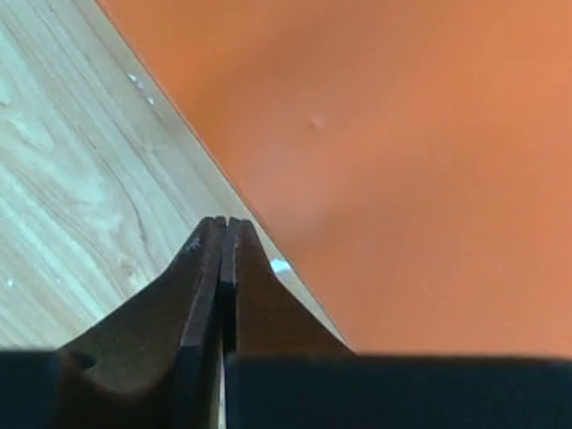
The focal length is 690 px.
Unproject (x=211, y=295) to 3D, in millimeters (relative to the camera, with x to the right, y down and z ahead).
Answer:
(-11, 12, 101)

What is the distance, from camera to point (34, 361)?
0.111 ft

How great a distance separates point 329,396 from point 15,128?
0.210 metres

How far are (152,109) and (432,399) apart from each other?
0.203 meters

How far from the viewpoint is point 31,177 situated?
0.227 metres

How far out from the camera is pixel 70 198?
0.765 feet

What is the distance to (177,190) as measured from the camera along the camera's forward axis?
23.9 centimetres

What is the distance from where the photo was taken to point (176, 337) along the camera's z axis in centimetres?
8.6

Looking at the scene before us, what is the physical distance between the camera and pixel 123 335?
3.36 inches

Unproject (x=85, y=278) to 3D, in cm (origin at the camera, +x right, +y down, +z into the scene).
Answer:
(-7.2, 2.3, 24.6)

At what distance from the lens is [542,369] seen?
3.6cm

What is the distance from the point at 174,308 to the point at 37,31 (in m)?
0.148

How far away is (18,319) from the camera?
0.249 meters

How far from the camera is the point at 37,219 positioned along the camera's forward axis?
0.234 m

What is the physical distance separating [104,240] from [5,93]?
6.1cm

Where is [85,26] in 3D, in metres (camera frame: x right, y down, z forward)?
(-0.064, -0.060, 0.210)
